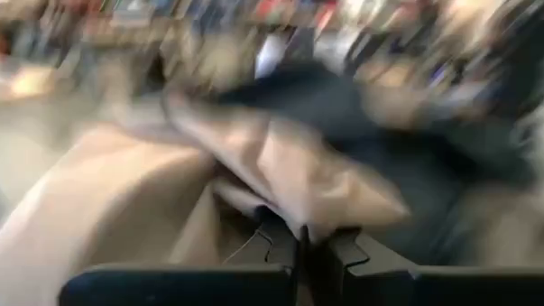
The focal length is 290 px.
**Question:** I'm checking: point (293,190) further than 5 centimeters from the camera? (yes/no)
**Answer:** Yes

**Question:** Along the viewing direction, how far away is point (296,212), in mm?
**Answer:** About 79 millimeters from the camera.

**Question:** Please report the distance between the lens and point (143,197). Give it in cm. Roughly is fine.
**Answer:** 11 centimeters, roughly.

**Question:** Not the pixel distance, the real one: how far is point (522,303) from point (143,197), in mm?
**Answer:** approx 112 millimeters

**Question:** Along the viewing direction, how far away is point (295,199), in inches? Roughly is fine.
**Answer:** Roughly 3 inches.

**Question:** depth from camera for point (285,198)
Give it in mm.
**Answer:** Roughly 84 millimeters.

